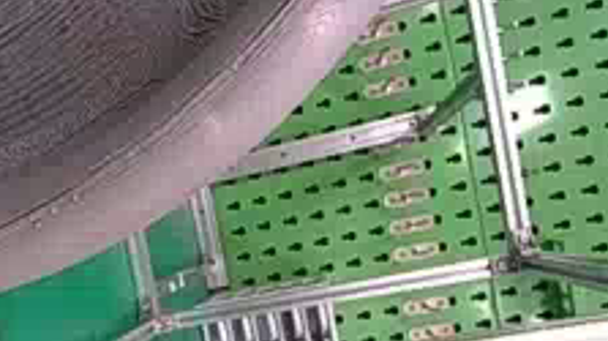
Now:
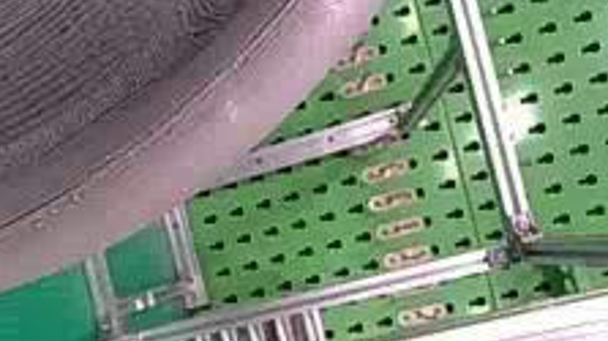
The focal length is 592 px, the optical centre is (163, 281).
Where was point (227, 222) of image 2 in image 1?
[250, 209]
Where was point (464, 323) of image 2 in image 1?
[464, 339]
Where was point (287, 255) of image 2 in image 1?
[304, 243]
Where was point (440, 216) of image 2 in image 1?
[450, 216]
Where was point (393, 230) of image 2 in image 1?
[405, 226]
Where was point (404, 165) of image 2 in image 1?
[420, 165]
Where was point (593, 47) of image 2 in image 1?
[606, 64]
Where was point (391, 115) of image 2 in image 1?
[411, 118]
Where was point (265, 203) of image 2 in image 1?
[287, 194]
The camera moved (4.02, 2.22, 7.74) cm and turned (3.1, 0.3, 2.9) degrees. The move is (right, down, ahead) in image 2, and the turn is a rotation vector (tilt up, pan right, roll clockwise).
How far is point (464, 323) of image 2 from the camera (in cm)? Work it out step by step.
Same point in image 1: (464, 339)
Lens distortion: small
Corrected for the turn = (464, 339) rotated by (-3.1, -0.3, -2.9) degrees = (465, 356)
Disparity in y = 356 - 323 = 33 px
Pixels from centre = 356 - 281 = 75 px
Depth = (focal length * move down - pixels from centre * move ahead) / disparity = (592 * 2.22 - 75 * 7.74) / 33 = (1314.24 - 580.5) / 33 = 733.74 / 33 = 22.2 cm
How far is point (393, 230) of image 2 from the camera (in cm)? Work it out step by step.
Same point in image 1: (405, 226)
Lens distortion: small
Corrected for the turn = (405, 226) rotated by (-3.1, -0.3, -2.9) degrees = (398, 246)
Disparity in y = 246 - 230 = 16 px
Pixels from centre = 246 - 281 = -35 px
Depth = (focal length * move down - pixels from centre * move ahead) / disparity = (592 * 2.22 - (-35) * 7.74) / 16 = (1314.24 - (-270.9)) / 16 = 1585.14 / 16 = 99.1 cm
